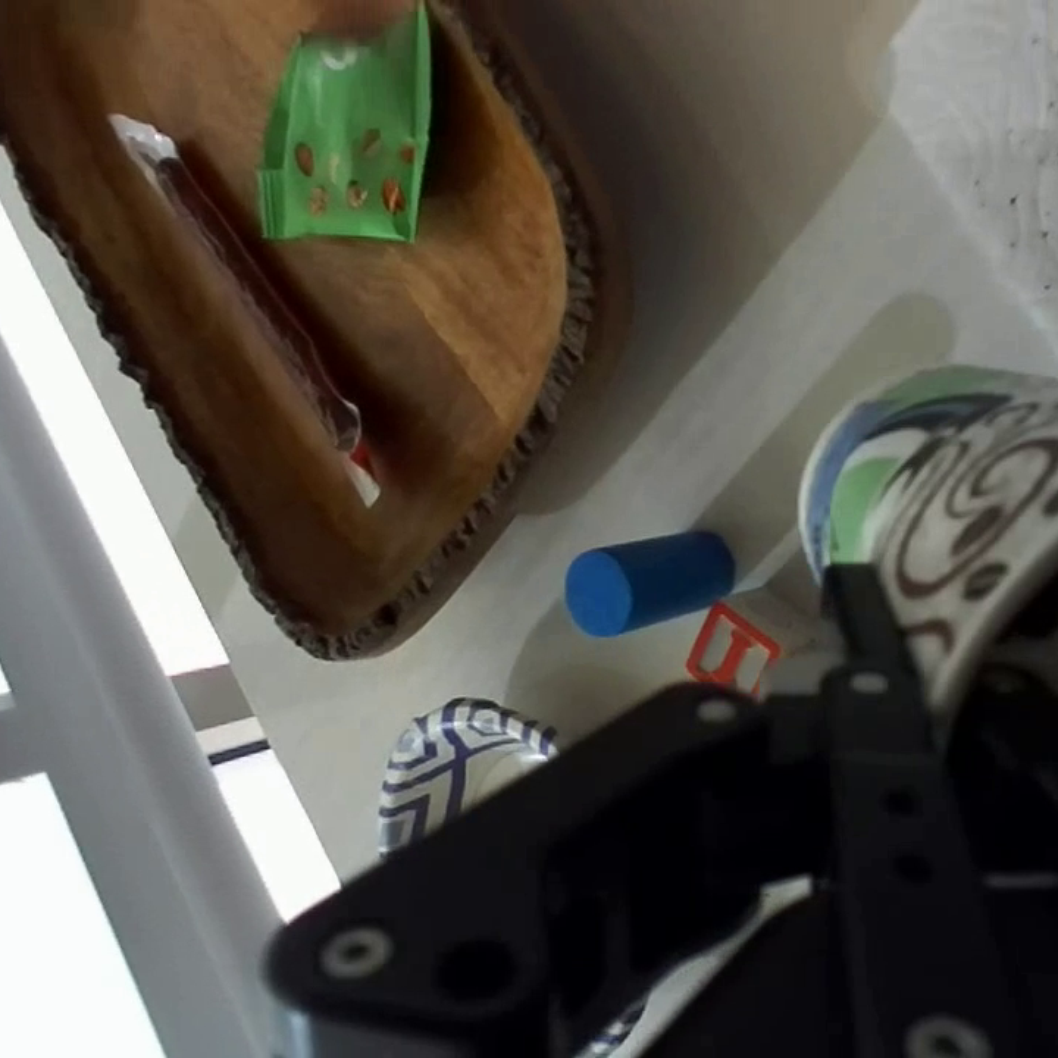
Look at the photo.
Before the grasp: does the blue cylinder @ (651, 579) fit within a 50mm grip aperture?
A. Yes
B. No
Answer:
A
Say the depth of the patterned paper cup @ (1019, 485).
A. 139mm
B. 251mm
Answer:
A
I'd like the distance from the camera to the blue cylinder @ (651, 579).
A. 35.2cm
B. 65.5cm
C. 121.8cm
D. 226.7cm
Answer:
A
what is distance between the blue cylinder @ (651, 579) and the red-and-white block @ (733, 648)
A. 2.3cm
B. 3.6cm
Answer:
B
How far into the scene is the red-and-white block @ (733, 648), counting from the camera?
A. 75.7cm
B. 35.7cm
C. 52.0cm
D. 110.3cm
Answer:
B
